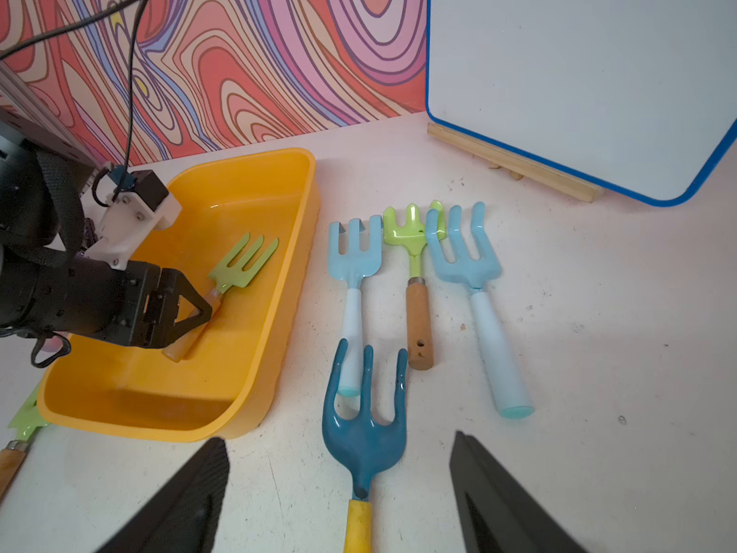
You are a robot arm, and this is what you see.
* **camera-nearest of the spot at (595, 339) and the spot at (25, 86):** the spot at (595, 339)
* **depth of the spot at (660, 485):** 8.8 inches
* **shallower of the spot at (92, 87) and the spot at (218, 315):** the spot at (218, 315)
* **the spot at (340, 253) distance to camera:** 14.9 inches
* **Euclidean the spot at (595, 339)–the spot at (92, 87):** 36.1 inches
* **camera-to-spot at (475, 117) distance:** 15.4 inches
